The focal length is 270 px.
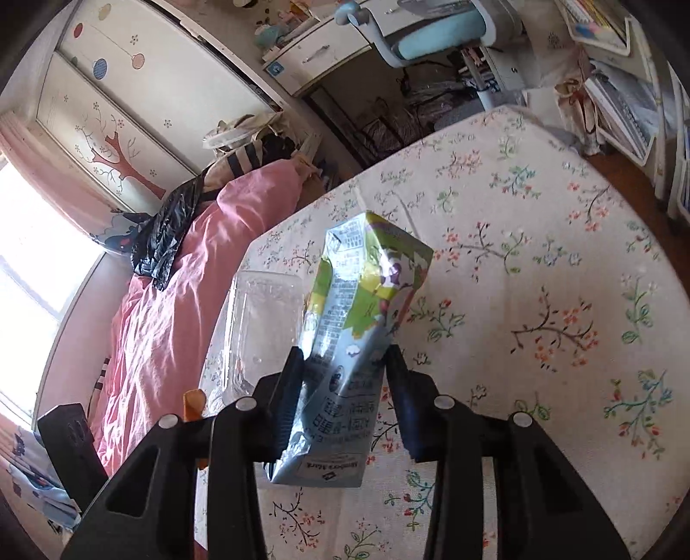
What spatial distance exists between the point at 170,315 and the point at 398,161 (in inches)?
18.49

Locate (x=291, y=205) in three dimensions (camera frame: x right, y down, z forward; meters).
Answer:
(-0.127, -0.200, 0.601)

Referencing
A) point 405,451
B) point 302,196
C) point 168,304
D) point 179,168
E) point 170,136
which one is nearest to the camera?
point 405,451

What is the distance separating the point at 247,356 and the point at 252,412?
10.6cm

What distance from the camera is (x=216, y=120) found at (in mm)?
944

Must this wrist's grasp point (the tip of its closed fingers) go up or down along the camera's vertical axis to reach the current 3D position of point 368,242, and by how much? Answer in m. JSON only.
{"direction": "up", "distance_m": 0.056}

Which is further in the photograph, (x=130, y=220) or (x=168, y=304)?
(x=130, y=220)

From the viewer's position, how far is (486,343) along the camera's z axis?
0.138 m

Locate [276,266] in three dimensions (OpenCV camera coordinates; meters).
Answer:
(-0.095, -0.033, 0.361)

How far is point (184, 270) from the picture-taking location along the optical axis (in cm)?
51.4

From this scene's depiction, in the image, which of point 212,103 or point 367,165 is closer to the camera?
point 212,103

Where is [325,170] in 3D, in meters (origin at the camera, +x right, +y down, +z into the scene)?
(-0.082, -0.514, 1.060)

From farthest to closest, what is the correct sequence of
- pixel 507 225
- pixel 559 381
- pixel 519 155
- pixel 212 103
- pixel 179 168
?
pixel 179 168, pixel 212 103, pixel 519 155, pixel 507 225, pixel 559 381

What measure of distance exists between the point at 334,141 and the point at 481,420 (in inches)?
51.05

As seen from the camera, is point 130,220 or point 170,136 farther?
point 130,220

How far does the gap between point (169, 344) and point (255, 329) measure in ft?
1.028

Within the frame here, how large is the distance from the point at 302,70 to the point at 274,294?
1.106 meters

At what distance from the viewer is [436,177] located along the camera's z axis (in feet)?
0.826

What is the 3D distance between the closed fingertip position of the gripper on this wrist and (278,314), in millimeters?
75

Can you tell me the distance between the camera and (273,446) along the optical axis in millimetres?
62

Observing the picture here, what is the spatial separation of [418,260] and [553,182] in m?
0.165

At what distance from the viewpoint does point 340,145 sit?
1.158 m

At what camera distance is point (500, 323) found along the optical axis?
0.139m

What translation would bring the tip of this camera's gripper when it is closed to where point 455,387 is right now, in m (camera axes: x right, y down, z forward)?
(0.063, 0.020, 0.008)

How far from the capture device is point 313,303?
0.431ft

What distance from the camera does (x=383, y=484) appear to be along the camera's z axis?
0.412 ft

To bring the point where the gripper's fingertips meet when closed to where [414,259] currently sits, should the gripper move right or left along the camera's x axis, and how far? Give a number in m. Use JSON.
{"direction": "right", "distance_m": 0.027}
